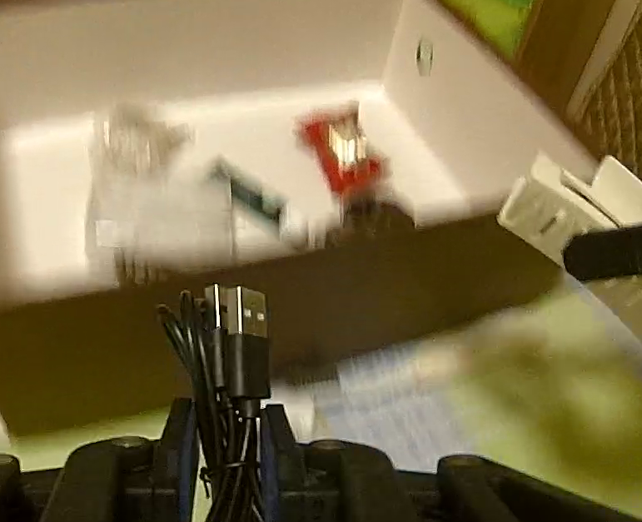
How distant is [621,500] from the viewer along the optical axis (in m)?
0.312

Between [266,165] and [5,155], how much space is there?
0.585 feet

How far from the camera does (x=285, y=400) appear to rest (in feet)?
1.028

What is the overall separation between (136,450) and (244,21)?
0.370 metres

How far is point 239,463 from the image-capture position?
130 millimetres

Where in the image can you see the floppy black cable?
(234,369)

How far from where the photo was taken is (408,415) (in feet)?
1.062

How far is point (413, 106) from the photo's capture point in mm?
487

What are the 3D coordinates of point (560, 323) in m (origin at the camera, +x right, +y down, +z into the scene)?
(0.159, 0.040, 0.390)

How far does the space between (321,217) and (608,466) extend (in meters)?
0.237

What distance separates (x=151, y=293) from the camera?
0.209m

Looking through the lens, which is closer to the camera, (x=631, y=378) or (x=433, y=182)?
(x=631, y=378)

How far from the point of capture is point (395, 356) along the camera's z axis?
346 millimetres

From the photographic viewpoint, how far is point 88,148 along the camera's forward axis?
0.397 m

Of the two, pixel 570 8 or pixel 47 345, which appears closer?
pixel 47 345

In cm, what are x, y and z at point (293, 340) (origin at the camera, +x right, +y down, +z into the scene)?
(-1.2, 3.6, 28.1)

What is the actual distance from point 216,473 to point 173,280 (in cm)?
9.4

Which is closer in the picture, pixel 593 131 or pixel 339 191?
pixel 339 191
